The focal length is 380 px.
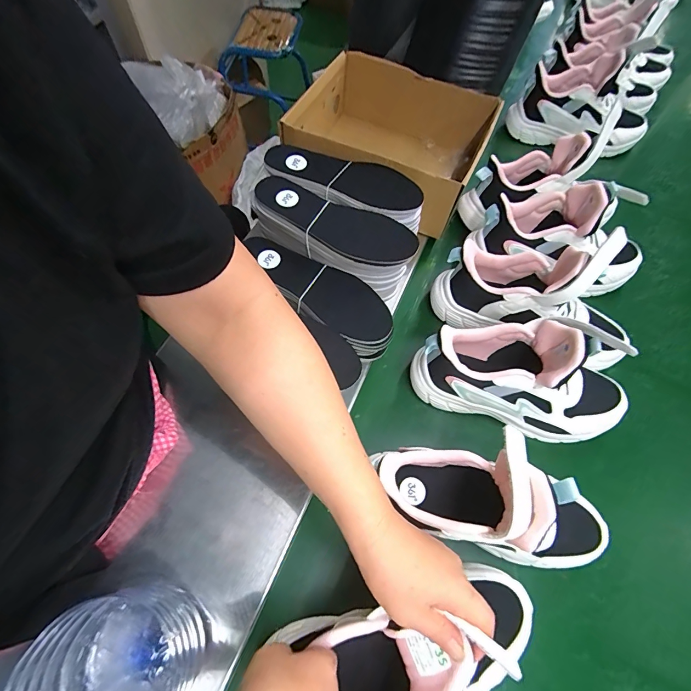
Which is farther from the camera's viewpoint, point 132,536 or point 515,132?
point 515,132

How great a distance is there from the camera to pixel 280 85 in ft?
5.014

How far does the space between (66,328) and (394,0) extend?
1107mm

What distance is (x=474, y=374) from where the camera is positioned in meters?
0.403

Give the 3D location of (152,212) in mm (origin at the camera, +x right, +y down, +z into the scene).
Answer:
(-94, -65, 186)

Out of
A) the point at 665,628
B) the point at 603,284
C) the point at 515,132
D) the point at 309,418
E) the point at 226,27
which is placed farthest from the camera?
the point at 226,27

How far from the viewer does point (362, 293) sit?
17.77 inches

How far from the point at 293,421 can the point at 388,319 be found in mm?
206

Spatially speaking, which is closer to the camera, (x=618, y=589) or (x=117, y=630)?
(x=117, y=630)

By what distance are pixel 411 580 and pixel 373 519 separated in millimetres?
44

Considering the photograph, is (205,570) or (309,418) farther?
(205,570)

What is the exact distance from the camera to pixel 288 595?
1.528 ft

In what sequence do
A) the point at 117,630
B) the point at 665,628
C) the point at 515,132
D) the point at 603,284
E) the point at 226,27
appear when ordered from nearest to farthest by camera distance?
the point at 117,630
the point at 665,628
the point at 603,284
the point at 515,132
the point at 226,27

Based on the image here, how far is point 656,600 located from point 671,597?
1.7 cm

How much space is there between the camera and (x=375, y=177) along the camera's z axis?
0.494 m

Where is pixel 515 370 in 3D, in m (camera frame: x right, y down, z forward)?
(0.172, 0.025, 0.385)

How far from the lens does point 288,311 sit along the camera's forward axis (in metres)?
0.278

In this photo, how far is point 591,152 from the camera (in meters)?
0.493

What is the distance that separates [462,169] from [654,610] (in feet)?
2.041

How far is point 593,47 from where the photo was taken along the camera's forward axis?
709mm

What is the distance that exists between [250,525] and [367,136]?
640mm

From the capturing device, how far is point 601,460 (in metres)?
0.442

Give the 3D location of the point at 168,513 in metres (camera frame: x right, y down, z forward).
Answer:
(-0.172, 0.163, 0.370)
